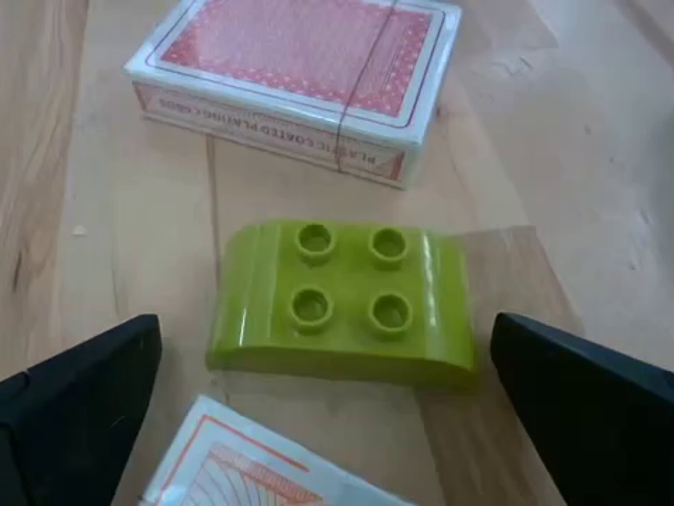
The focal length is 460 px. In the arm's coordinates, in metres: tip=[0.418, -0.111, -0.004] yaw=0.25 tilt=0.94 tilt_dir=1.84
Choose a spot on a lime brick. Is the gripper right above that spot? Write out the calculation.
Lime brick: pixel (340, 298)
Where the gripper would land: (334, 336)
Error right in the picture ≈ 0.000 m
Error up in the picture ≈ 0.002 m
Picture right, in the arm's axes = (cos(yaw), sin(yaw)) = (cos(0.25), sin(0.25)) = (0.969, 0.247)
Picture up, in the arm's axes = (-sin(yaw), cos(yaw)) = (-0.247, 0.969)
Move = error right × picture right + error up × picture up = 0.000 × (0.969, 0.247) + 0.002 × (-0.247, 0.969) = (0.000, 0.002) m
Goal = tip + move = (0.418, -0.111) + (0.000, 0.002) = (0.418, -0.109) m
Distance to move = √(0.000² + 0.002²) = 0.002 m
Lined up (within 0.02 m)? 0.002 < 0.02, so yes
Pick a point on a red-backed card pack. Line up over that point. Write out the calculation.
Red-backed card pack: pixel (296, 82)
Where the gripper would land: (334, 336)
Error right in the picture ≈ -0.008 m
Error up in the picture ≈ 0.073 m
Picture right, in the arm's axes = (cos(yaw), sin(yaw)) = (cos(0.25), sin(0.25)) = (0.969, 0.247)
Picture up, in the arm's axes = (-sin(yaw), cos(yaw)) = (-0.247, 0.969)
Move = error right × picture right + error up × picture up = -0.008 × (0.969, 0.247) + 0.073 × (-0.247, 0.969) = (-0.026, 0.069) m
Goal = tip + move = (0.418, -0.111) + (-0.026, 0.069) = (0.392, -0.042) m
Distance to move = √((-0.026)² + 0.069²) = 0.074 m
Lined up to begin with (within 0.02 m)? 0.074 ≥ 0.02, so no
